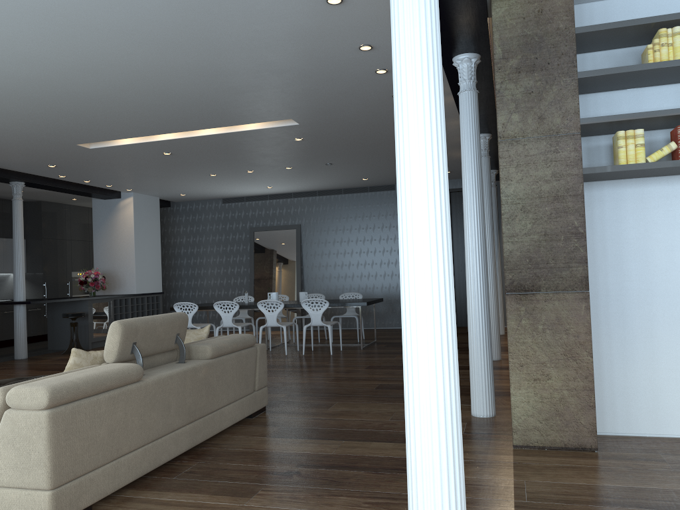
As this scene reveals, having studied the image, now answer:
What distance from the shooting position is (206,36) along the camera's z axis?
14.6ft

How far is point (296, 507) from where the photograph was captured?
2.99m

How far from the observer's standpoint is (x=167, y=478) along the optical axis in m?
3.50

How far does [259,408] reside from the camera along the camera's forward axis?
5.00 metres

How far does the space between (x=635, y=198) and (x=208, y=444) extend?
342cm

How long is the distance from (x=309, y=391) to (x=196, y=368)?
2.11 meters

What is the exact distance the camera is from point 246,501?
122 inches

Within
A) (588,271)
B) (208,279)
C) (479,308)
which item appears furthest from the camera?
(208,279)

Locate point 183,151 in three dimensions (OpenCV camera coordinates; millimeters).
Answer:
(-2210, -1468, 8321)

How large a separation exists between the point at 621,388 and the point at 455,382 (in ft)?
8.84

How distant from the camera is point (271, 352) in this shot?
9080mm

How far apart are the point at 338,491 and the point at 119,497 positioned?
120 centimetres

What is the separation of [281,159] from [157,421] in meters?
6.13

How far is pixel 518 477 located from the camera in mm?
3286

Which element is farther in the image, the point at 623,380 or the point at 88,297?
the point at 88,297

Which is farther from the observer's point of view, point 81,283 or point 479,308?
point 81,283

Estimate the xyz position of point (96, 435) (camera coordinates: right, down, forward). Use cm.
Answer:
(-126, 93, 305)

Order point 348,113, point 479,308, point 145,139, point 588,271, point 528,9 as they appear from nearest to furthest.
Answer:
point 528,9 → point 588,271 → point 479,308 → point 348,113 → point 145,139

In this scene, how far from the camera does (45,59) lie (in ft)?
15.6

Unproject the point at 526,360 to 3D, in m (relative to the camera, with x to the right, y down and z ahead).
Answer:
(1.20, 0.68, 3.80)

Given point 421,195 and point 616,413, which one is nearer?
point 421,195

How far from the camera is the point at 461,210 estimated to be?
39.3ft

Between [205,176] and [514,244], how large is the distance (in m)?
7.66
